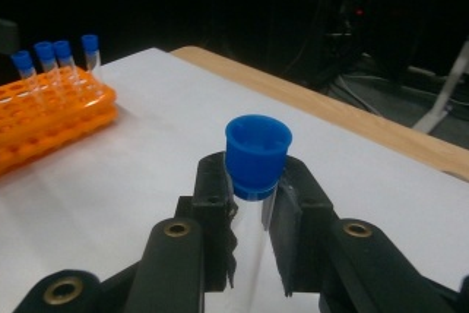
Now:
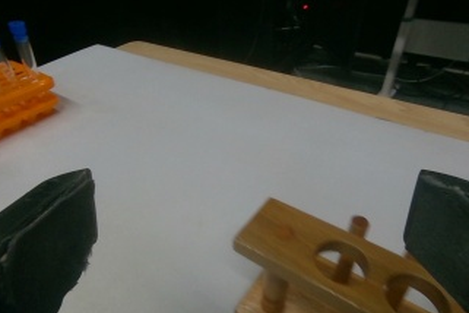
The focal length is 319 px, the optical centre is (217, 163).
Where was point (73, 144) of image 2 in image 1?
[131, 164]
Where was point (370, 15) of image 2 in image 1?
[429, 28]
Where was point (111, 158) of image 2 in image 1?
[169, 187]
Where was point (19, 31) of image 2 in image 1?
[91, 46]
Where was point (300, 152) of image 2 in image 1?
[368, 209]
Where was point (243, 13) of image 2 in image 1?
[295, 17]
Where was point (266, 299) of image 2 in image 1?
out of view
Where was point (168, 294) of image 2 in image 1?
out of view
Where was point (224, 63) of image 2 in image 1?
[282, 83]
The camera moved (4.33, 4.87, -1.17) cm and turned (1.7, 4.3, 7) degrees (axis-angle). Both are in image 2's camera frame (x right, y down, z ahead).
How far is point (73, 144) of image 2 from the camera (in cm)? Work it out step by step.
In image 1: (131, 164)
Lens distortion: small
Without the rotation = (131, 164) rotated by (-1.7, -4.3, -7) degrees = (106, 186)
Shift in y = 186 - 144 = 42 px
Pixels from centre = 186 - 163 = 23 px
Depth = (focal length * move down - pixels from centre * move ahead) / shift = (319 * 4.87 - 23 * (-1.17)) / 42 = (1553.53 - (-26.91)) / 42 = 1580.44 / 42 = 37.6 cm
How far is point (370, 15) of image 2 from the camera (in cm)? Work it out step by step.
In image 1: (429, 28)
Lens distortion: small
Without the rotation = (429, 28) rotated by (-1.7, -4.3, -7) degrees = (378, 23)
Shift in x = 378 - 370 = 8 px, too small to triangulate
Depth: about 186.6 cm
